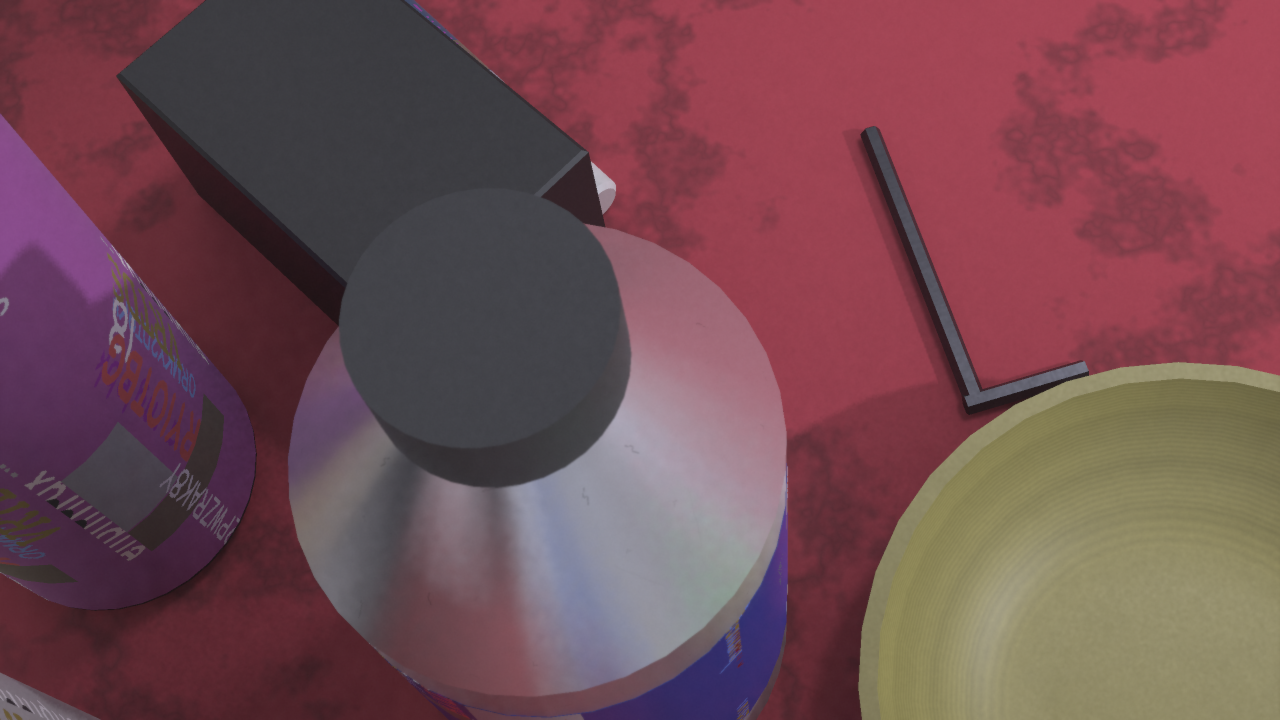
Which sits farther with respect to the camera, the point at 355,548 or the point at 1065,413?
the point at 1065,413

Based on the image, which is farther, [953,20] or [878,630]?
[953,20]

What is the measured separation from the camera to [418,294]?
174mm

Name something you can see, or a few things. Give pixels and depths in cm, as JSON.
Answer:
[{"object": "block", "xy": [340, 127], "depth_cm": 28.7}]

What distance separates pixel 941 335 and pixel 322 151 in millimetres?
119

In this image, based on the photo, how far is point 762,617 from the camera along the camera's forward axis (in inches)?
9.10

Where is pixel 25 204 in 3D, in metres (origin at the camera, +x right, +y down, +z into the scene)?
(-0.081, -0.021, 0.217)

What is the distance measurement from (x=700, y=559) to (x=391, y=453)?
0.128 ft

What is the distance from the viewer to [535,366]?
0.170 m

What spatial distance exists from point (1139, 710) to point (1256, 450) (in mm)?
49

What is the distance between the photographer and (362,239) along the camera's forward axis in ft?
0.913

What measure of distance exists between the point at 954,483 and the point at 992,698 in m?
0.038

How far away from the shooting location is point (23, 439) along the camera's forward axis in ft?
0.769

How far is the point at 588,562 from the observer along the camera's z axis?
189mm

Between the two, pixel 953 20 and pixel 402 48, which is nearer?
pixel 402 48

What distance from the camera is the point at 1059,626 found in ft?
0.940

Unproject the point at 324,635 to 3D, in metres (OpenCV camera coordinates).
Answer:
(-0.058, 0.051, 0.301)

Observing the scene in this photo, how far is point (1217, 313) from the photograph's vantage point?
1.019 feet
